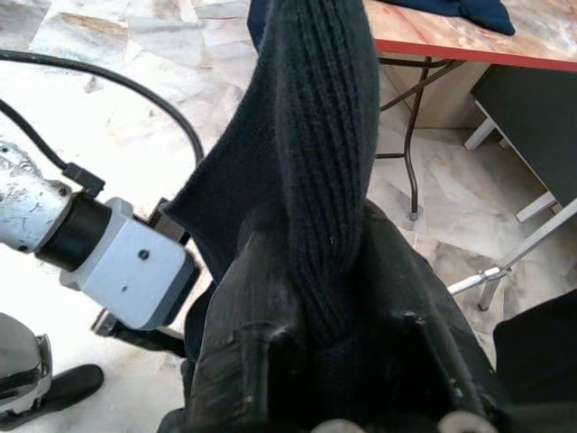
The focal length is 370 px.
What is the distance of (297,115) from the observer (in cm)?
6.1

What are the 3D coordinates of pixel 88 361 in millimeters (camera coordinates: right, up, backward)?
(-441, -333, -803)

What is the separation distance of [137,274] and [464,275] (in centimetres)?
118.8

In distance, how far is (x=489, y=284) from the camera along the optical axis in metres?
1.04

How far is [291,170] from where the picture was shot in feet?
0.20

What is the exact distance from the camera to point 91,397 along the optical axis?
2.529 ft

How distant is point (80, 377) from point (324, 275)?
87.4cm

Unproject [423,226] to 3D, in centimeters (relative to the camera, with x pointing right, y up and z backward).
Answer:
(46.8, -5.6, -126.9)

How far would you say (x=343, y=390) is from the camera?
0.06 meters

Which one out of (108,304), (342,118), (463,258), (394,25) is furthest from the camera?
(463,258)

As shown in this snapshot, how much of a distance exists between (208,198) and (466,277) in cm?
125.0

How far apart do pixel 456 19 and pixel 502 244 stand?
0.96 m

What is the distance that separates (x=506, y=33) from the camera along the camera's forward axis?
65.3 cm

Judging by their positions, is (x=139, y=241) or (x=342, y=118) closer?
(x=342, y=118)

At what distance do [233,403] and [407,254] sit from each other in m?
0.04

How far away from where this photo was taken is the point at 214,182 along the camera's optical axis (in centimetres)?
11.6

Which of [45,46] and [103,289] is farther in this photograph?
[45,46]

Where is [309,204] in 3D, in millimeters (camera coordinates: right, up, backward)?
(4, 1, -61)

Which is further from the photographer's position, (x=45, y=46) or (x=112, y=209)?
(x=45, y=46)

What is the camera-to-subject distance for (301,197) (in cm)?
6.1

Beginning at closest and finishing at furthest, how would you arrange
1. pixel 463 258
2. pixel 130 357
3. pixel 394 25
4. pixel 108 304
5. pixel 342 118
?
pixel 342 118
pixel 108 304
pixel 394 25
pixel 130 357
pixel 463 258

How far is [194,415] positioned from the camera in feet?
0.21
